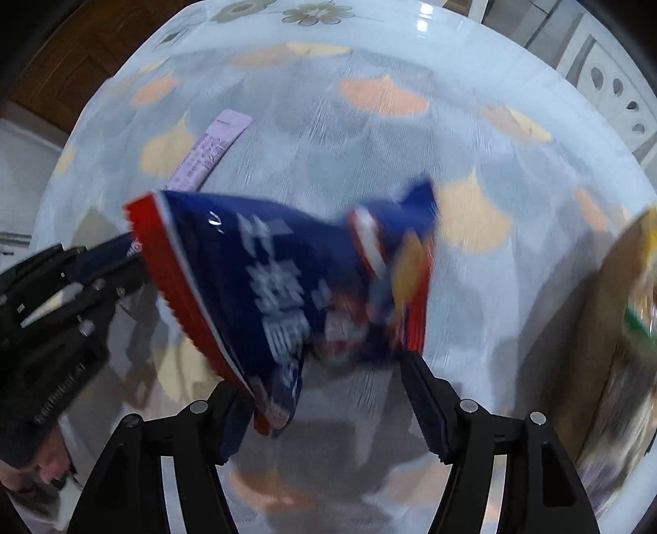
**Question:** what is distance of pixel (520, 169) to the camera
Measure in cm. Tell me briefly.
**Answer:** Roughly 13.6 cm.

**Question:** Range to pixel (331, 171) (cm)? Tell me briefly.
**Answer:** Maybe 13.7 cm.

**Question:** What's the z-distance of pixel (118, 345) from the camera (cm)? Tell me briefly.
**Answer:** Around 13.9 cm.

**Question:** Please compute the straight-line distance between pixel (189, 353) and pixel (118, 345). Measure in cm. Tell me briefly.
**Answer:** Somewhere around 7.3 cm.

